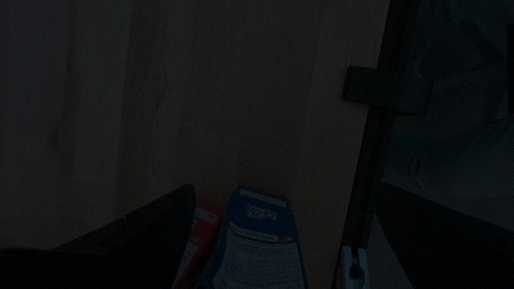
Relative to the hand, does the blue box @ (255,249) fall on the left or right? Left for the blue box @ (255,249).
